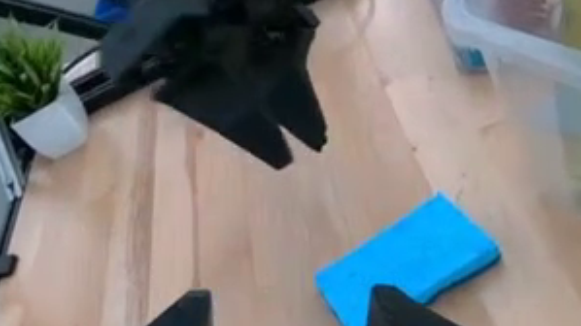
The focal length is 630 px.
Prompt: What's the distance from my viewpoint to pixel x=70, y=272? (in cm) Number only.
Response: 56.1

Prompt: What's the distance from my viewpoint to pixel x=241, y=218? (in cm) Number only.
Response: 52.0

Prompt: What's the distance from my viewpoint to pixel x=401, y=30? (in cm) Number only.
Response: 62.1

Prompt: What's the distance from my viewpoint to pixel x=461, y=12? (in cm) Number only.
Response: 33.0

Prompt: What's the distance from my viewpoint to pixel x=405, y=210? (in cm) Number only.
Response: 45.6

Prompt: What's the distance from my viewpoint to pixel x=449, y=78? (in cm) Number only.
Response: 54.0

